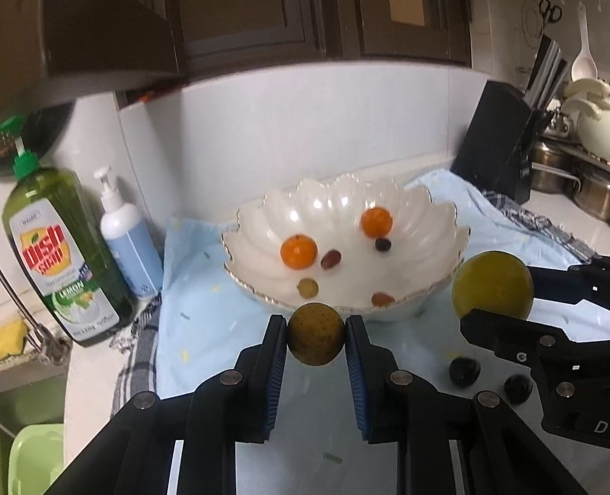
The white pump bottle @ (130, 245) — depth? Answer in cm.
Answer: 30.6 cm
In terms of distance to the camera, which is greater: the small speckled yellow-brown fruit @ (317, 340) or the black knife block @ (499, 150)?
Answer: The black knife block
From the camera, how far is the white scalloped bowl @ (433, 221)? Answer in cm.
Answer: 35.2 cm
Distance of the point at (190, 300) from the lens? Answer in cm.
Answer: 34.6 cm
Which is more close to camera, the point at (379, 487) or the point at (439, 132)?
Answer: The point at (379, 487)
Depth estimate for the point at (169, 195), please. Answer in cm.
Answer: 37.4 cm
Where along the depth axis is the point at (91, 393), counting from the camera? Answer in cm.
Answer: 23.4 cm
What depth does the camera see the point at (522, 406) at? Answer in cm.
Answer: 17.1 cm
